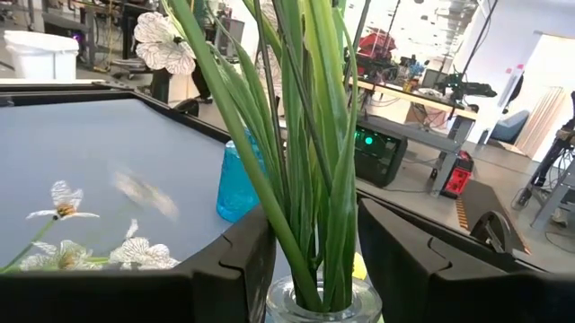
The camera sees the surface at (163, 242) at a depth of 28.8cm.
From the viewpoint of this photo, the surface at (322, 34) is 9.4cm away.
Seen from the camera, the surface at (391, 193) lies at a depth of 278.3cm.
Of the surface at (41, 15) and the surface at (303, 234), the one with the larger depth is the surface at (41, 15).
Of the surface at (547, 20) and the surface at (263, 145), the camera is farther from the surface at (547, 20).
The distance separating the surface at (41, 15) and the surface at (391, 193) is roughly 442.8cm.
From the surface at (322, 34) to the surface at (303, 234) it is 6.6cm.
